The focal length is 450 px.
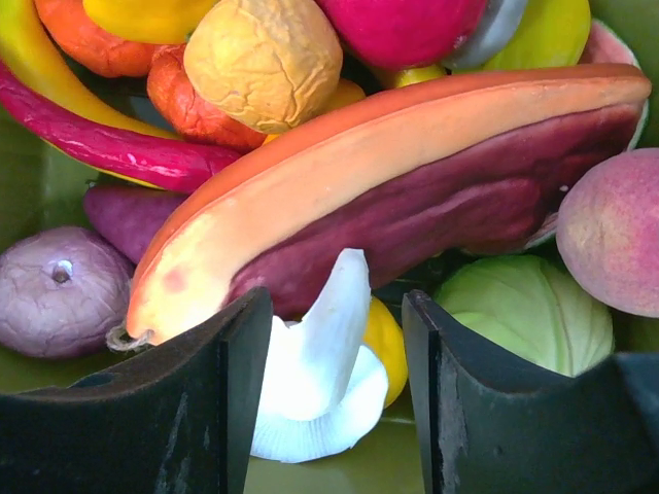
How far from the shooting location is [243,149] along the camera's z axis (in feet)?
0.77

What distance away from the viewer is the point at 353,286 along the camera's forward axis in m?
0.17

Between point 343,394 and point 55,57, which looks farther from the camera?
point 55,57

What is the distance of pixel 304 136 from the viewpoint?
0.17 meters

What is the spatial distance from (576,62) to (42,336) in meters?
0.29

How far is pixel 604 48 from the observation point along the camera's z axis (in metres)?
0.23

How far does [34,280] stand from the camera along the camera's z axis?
233mm

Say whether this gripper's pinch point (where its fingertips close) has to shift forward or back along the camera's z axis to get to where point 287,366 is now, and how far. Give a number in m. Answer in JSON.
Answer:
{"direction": "forward", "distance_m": 0.022}

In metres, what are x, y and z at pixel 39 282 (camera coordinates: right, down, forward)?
(-0.147, 0.018, 0.233)

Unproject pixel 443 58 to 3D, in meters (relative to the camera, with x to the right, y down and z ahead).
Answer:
(0.049, -0.081, 0.188)

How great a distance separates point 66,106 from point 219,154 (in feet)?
0.26

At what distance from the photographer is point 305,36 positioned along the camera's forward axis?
6.54 inches

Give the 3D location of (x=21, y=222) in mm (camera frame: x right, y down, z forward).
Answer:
(-180, -14, 269)

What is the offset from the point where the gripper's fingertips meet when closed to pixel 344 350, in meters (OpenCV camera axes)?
(0.003, 0.020, 0.017)

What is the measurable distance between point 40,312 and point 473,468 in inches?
9.24

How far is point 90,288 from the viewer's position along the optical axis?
23.9 cm

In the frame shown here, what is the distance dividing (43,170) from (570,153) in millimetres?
296

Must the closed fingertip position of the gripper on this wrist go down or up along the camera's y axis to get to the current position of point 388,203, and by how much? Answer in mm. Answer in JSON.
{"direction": "up", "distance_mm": 36}

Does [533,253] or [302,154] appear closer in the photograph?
[302,154]

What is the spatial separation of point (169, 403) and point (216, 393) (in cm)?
2.2

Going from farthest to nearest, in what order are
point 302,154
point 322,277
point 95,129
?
point 95,129 > point 322,277 > point 302,154

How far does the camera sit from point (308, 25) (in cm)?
16.8

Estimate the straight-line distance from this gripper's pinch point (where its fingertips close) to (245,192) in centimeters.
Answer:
5.3

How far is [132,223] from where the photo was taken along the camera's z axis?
245 millimetres

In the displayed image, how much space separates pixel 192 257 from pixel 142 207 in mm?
87

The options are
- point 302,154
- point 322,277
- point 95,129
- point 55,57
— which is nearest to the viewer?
point 302,154

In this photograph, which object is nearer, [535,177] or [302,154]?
[302,154]
